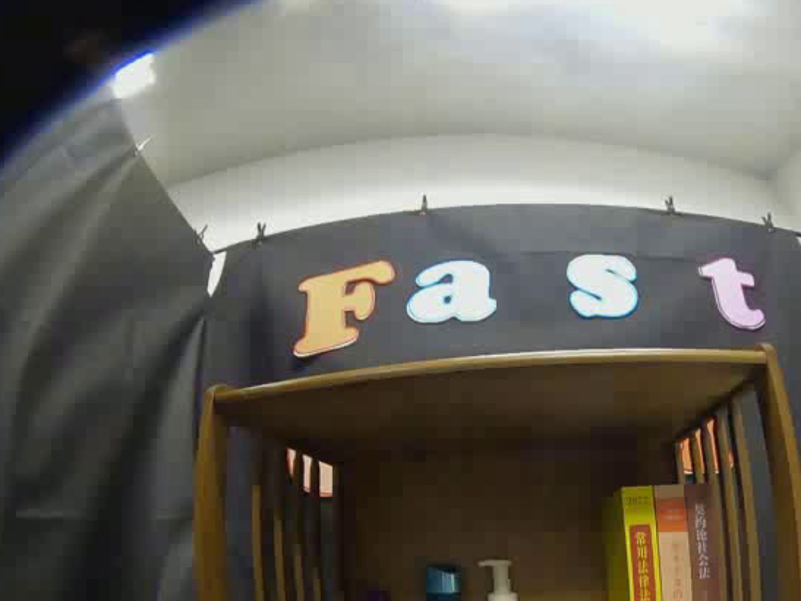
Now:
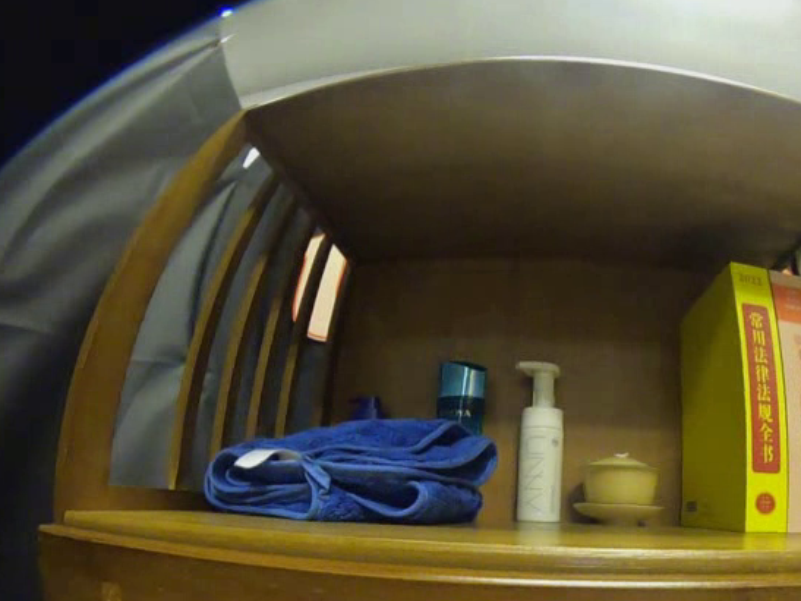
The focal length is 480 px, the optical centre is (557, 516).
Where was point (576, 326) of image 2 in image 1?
[520, 510]
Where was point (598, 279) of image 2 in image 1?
[532, 478]
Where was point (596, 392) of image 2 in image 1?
[540, 565]
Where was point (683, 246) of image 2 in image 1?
[598, 436]
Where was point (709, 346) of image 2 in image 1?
[613, 545]
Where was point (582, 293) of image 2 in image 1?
[521, 492]
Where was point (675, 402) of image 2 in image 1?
[600, 568]
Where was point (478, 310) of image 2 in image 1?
[444, 511]
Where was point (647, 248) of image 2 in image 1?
[570, 443]
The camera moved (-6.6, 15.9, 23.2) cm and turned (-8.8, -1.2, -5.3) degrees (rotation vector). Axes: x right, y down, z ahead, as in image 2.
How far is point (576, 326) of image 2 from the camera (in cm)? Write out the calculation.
Match in image 1: (520, 510)
Lens distortion: too large to triangulate
Estimated depth ≈ 57.4 cm
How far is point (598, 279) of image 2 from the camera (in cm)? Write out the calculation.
Match in image 1: (532, 478)
Lens distortion: too large to triangulate
Estimated depth ≈ 56.4 cm
